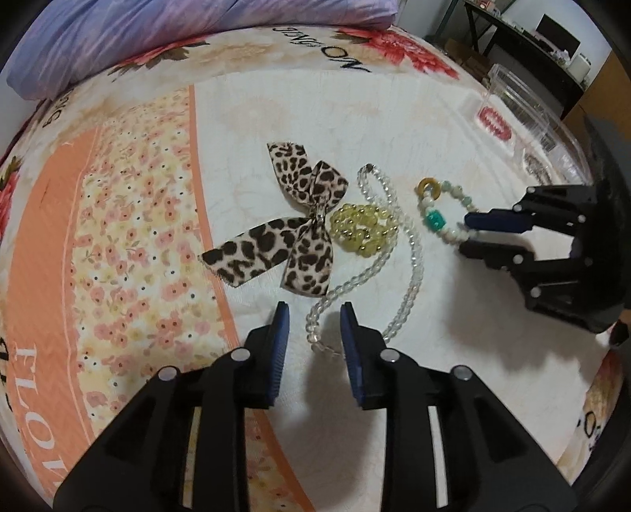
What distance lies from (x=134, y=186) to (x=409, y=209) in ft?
0.664

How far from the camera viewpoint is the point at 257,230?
13.9 centimetres

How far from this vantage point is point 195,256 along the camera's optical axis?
5.03 inches

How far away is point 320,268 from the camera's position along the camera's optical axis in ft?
0.454

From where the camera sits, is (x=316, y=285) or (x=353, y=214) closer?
(x=316, y=285)

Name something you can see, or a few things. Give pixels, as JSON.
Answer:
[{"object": "glassy bead necklace", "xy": [415, 253]}]

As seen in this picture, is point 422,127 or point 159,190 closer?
point 159,190

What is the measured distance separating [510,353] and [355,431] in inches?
5.36

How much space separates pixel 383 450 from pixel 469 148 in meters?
0.287

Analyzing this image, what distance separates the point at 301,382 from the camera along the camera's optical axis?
112mm

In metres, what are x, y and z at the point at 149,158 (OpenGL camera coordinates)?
(-0.125, 0.073, -0.142)

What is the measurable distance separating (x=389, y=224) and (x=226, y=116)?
0.506 feet

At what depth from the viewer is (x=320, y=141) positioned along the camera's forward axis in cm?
17.6

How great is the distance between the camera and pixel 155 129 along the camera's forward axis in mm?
151

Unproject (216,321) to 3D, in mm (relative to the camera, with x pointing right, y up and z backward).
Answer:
(-52, -36, -117)

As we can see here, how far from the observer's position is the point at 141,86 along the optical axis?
0.618 ft

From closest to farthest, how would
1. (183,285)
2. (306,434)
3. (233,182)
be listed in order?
(306,434) < (183,285) < (233,182)

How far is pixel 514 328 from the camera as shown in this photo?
5.53 inches
